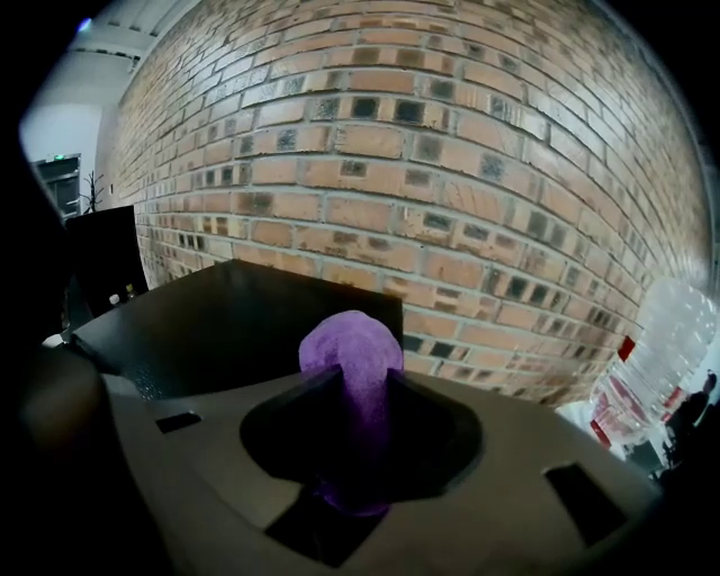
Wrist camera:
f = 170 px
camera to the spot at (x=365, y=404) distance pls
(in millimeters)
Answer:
around 93 mm
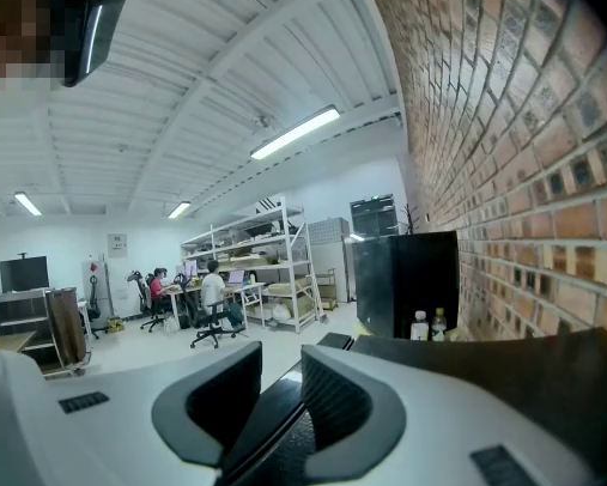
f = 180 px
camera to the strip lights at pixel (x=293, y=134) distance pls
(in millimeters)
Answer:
around 1896 mm
